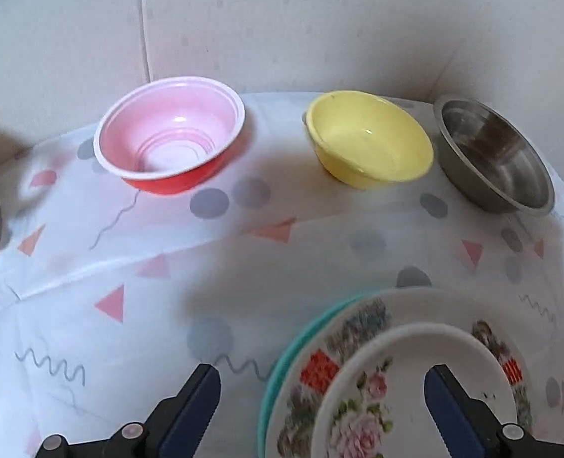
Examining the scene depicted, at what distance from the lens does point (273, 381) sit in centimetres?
15.4

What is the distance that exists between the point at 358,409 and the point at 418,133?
0.767 ft

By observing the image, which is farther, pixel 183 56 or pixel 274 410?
pixel 183 56

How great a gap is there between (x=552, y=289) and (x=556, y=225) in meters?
0.12

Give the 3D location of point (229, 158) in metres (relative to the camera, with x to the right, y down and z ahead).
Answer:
(-0.044, -0.059, 0.249)

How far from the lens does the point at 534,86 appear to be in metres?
0.37

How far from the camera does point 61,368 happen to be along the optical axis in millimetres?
148

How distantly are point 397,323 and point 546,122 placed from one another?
26.49 inches

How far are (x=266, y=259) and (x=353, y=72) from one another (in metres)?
0.24

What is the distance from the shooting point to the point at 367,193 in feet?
0.82

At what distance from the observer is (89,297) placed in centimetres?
17.6

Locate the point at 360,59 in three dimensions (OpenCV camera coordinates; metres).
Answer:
(0.080, -0.194, 0.302)

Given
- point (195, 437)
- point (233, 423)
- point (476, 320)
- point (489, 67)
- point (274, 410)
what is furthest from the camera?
point (489, 67)

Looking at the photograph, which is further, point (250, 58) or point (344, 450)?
point (250, 58)

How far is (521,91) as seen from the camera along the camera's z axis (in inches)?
15.07

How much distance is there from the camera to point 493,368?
0.15m

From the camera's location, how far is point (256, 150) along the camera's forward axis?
258 mm

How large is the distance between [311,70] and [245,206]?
0.589 feet

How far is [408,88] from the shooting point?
35.4 centimetres

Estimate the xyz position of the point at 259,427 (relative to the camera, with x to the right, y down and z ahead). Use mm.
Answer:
(-15, 104, 140)

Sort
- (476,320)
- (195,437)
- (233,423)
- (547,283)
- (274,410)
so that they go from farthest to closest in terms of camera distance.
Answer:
1. (547,283)
2. (476,320)
3. (233,423)
4. (274,410)
5. (195,437)

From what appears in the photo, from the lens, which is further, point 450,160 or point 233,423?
point 450,160

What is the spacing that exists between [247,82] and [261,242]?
0.591ft
